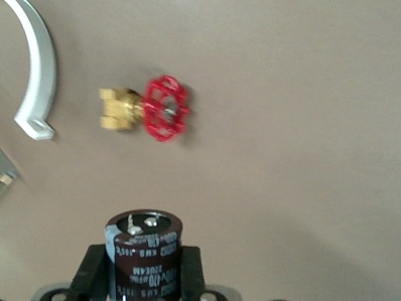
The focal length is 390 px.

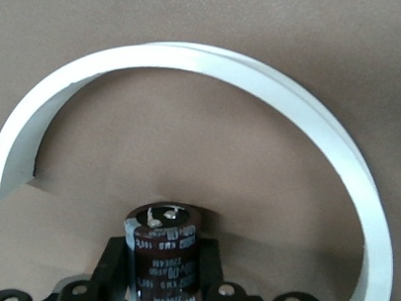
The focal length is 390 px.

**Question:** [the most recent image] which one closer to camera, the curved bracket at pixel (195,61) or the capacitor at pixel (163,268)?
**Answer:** The curved bracket

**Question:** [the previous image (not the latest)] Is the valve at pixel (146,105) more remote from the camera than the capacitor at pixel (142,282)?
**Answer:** Yes

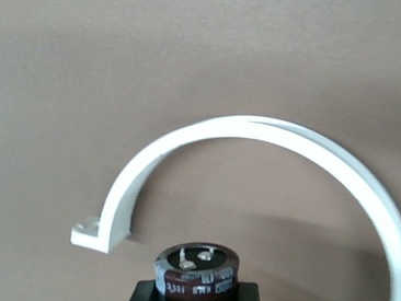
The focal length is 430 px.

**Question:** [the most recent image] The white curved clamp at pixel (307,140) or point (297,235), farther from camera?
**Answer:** Point (297,235)

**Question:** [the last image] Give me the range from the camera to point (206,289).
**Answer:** 14.5 centimetres

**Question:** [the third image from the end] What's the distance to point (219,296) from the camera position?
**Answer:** 12.1 centimetres

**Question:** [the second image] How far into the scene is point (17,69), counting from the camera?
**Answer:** 16.6 centimetres

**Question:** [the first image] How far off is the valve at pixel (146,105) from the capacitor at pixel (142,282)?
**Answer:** 16.4 centimetres

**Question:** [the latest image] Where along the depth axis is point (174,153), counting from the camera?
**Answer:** 23.3 centimetres

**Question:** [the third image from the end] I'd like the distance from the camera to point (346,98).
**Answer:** 29.9 centimetres

